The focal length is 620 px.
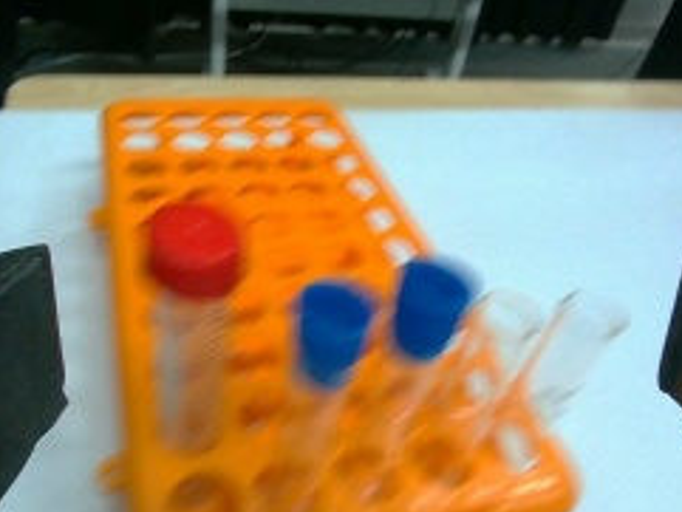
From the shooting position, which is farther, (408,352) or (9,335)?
(408,352)

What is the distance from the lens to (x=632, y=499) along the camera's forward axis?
0.236 meters

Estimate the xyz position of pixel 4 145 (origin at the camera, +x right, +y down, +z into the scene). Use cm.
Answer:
(-19.5, -6.4, 34.2)

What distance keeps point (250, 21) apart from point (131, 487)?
7.104 ft

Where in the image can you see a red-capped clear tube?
(191, 318)

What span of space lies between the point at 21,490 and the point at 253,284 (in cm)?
10.3

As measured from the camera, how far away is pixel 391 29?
2312 mm

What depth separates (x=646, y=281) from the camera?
0.347 metres

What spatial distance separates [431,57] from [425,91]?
1829mm

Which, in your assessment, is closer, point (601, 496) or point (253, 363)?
point (253, 363)

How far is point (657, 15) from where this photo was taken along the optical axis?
2.684m

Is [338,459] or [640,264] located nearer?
[338,459]

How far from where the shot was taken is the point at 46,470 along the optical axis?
203 mm

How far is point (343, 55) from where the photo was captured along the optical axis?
2.153 metres

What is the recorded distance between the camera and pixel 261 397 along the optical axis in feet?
0.600

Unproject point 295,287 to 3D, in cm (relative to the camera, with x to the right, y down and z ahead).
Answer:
(-1.7, 1.1, 22.3)

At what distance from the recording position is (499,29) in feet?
8.051

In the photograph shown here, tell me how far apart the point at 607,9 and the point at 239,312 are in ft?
9.080
